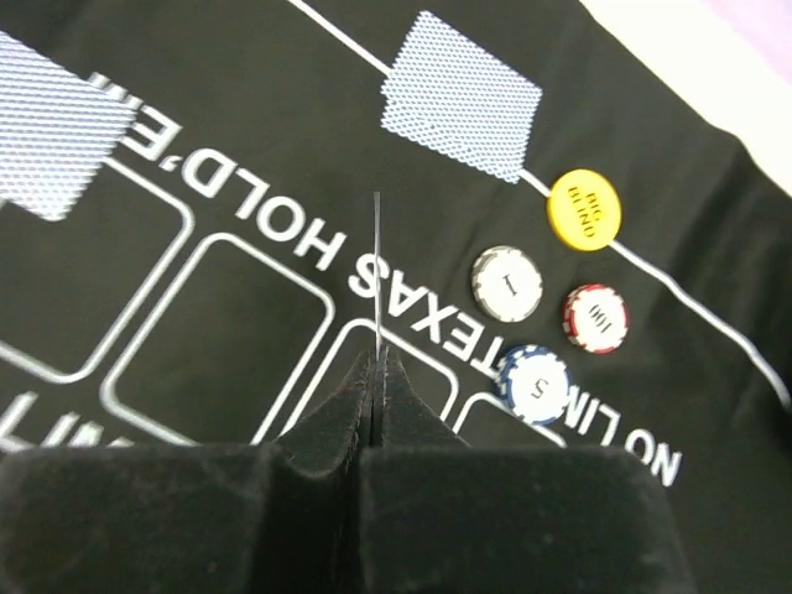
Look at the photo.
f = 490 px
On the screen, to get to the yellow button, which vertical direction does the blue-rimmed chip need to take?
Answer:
Up
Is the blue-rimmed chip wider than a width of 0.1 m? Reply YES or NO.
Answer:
NO
